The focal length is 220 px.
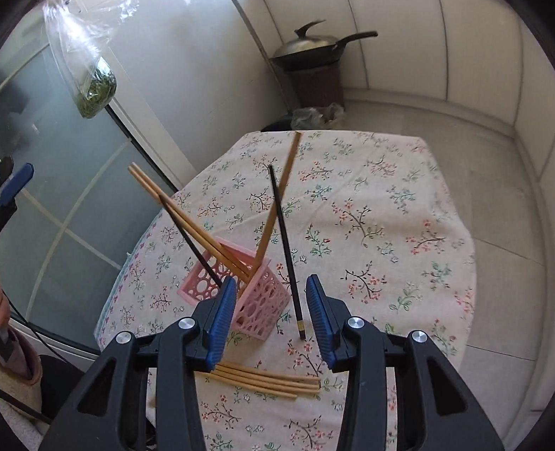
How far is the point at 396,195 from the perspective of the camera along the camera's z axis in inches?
11.17

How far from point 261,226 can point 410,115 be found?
94.9 centimetres

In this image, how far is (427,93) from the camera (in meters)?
0.69

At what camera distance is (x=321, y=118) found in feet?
2.41

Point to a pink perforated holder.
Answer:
[237,296]

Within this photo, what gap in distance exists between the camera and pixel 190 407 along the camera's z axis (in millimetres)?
41

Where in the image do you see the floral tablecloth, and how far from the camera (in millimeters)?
(381, 207), 282 millimeters

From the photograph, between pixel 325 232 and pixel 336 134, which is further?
pixel 336 134

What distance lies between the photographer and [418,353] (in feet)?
0.18

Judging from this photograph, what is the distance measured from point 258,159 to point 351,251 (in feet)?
0.91

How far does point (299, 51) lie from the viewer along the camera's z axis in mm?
595

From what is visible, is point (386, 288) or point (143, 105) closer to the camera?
point (386, 288)

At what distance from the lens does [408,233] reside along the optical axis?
0.25 meters

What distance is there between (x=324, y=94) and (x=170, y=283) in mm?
870

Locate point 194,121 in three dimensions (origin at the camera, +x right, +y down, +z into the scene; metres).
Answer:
(-0.272, -0.348, 0.628)

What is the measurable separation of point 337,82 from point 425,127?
0.43m

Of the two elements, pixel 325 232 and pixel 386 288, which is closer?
pixel 386 288

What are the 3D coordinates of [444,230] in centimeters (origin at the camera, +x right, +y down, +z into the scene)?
(23.3, 0.6, 23.7)

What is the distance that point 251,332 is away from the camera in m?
0.21
